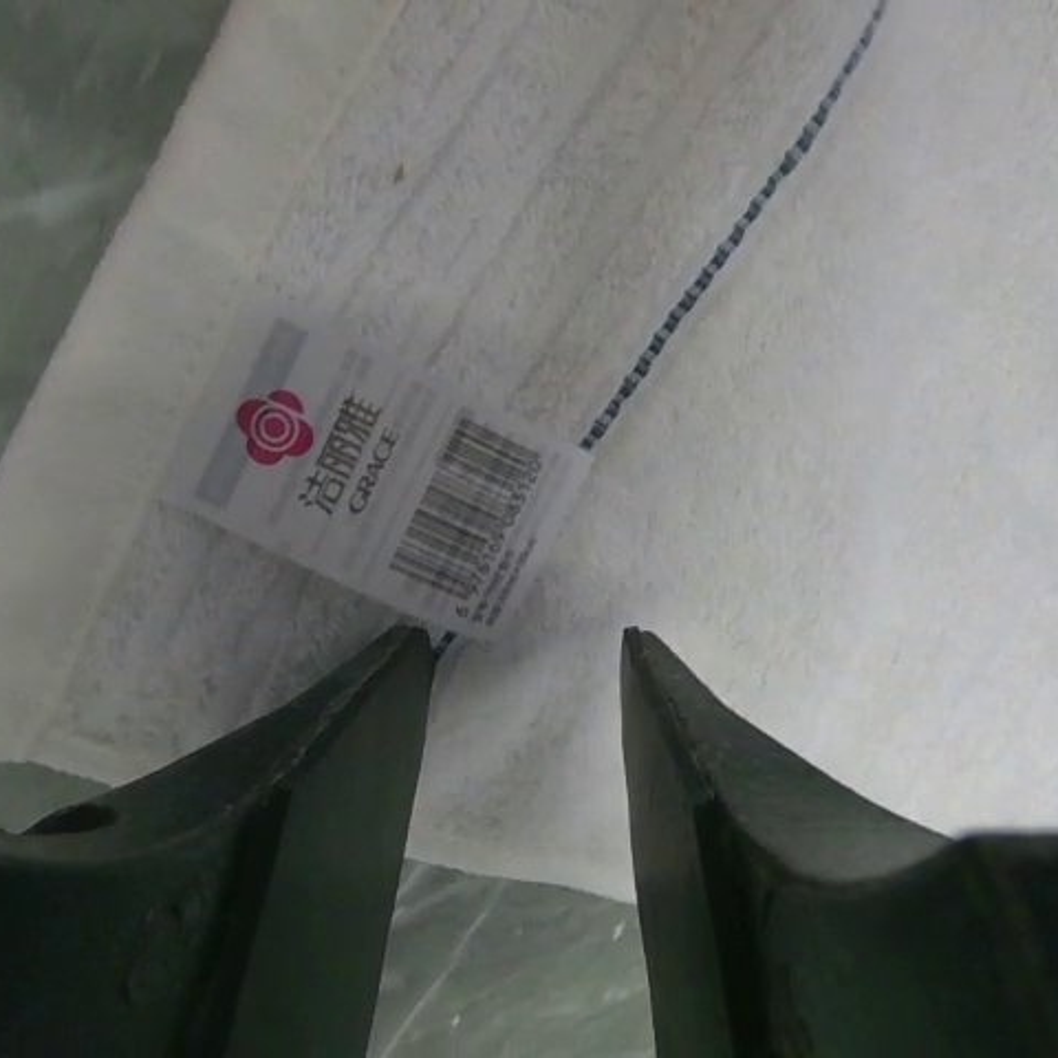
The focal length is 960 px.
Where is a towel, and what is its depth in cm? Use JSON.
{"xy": [1026, 494], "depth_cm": 20.4}
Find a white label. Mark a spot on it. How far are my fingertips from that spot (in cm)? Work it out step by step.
Where the fingertips would meet: pixel (513, 647), depth: about 14.9 cm
White label: pixel (389, 483), depth: about 13.8 cm
Forward = object depth - fingertip depth = 13.8 - 14.9 = -1.1 cm
Right of the fingertips: about -1.8 cm
Down from the fingertips: about -2.5 cm
Distance = sqrt(forward^2 + right^2 + down^2) = sqrt((-1.1)^2 + (-1.8)^2 + (-2.5)^2) = 3.3 cm
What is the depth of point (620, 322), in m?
0.146
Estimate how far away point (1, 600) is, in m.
0.122
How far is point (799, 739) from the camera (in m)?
0.200
